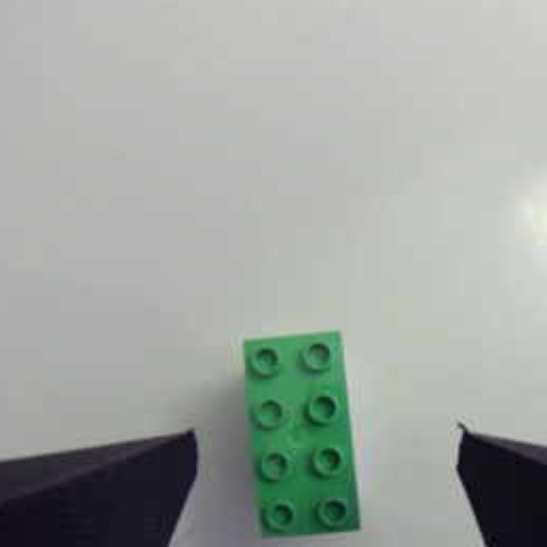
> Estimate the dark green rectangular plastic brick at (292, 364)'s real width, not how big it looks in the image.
3.0 cm.
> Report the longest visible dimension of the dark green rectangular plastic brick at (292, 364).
6.2 cm.
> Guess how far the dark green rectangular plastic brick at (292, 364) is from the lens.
14.7 cm.
